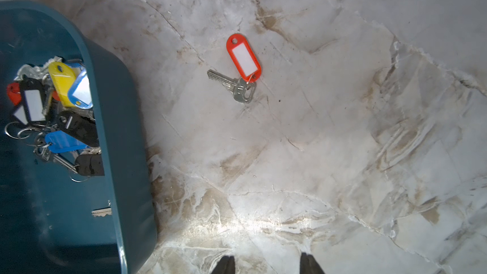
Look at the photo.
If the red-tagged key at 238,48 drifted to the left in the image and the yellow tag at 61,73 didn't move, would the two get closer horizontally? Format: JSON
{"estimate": "yes"}
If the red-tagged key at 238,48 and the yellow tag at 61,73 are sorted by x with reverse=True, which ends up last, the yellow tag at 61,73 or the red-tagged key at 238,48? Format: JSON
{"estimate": "the yellow tag"}
